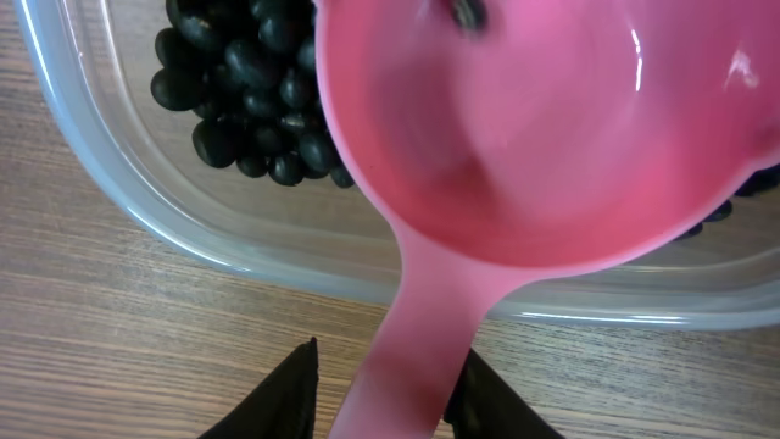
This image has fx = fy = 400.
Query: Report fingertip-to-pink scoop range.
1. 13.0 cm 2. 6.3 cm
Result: 2
